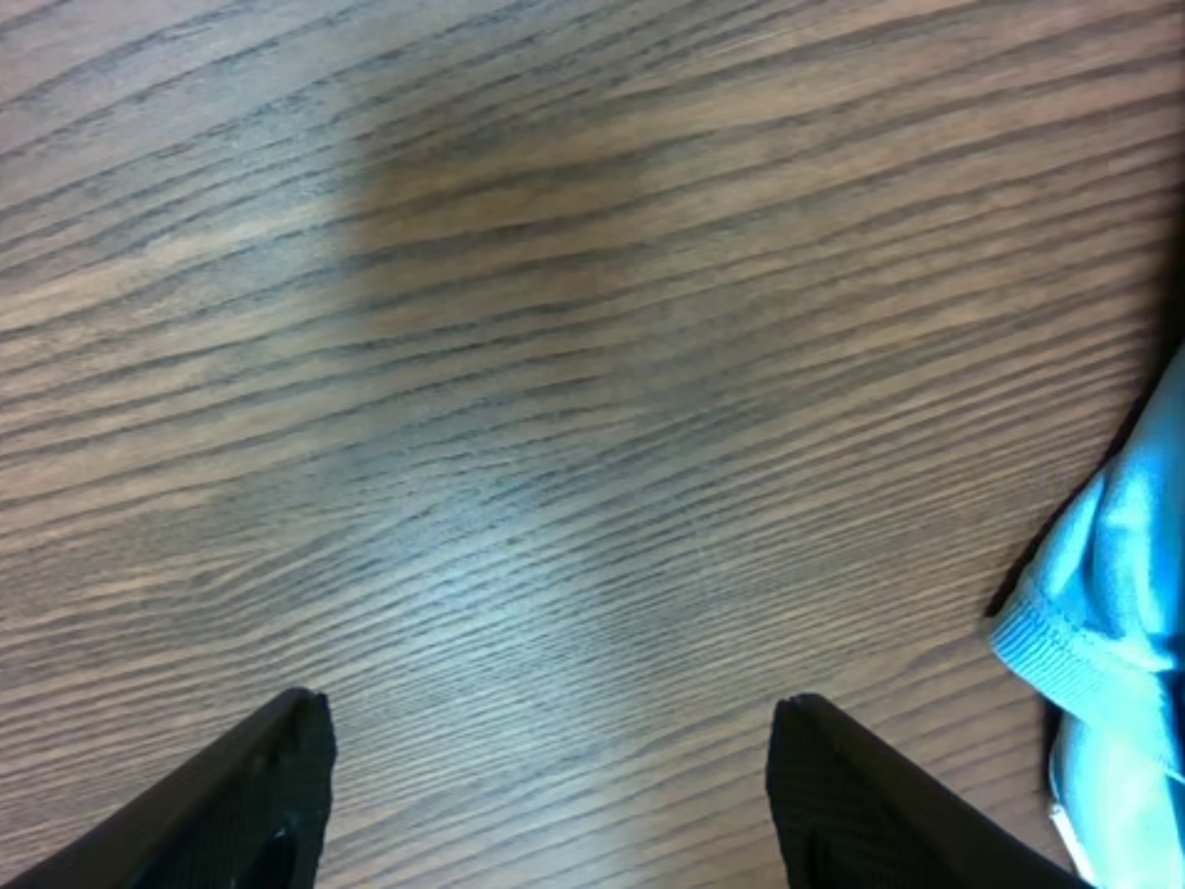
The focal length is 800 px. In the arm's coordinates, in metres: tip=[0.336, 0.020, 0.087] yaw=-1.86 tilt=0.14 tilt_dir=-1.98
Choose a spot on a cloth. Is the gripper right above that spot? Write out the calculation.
Cloth: pixel (1156, 618)
Where the gripper would land: (492, 416)
Gap right in the picture ≈ 0.164 m
Gap up in the picture ≈ -0.052 m
Picture right, in the arm's axes = (cos(yaw), sin(yaw)) = (cos(-1.86), sin(-1.86)) = (-0.285, -0.958)
Picture up, in the arm's axes = (-sin(yaw), cos(yaw)) = (0.958, -0.285)
Move = gap right · picture right + gap up · picture up = 0.164 · (-0.285, -0.958) + (-0.052) · (0.958, -0.285) = (-0.097, -0.142) m
New position = tip + move = (0.336, 0.020) + (-0.097, -0.142) = (0.239, -0.122) m
Length of the move = √((-0.097)² + (-0.142)²) = 0.172 m
Lined up (within 0.02 m)? 0.172 ≥ 0.02, so no
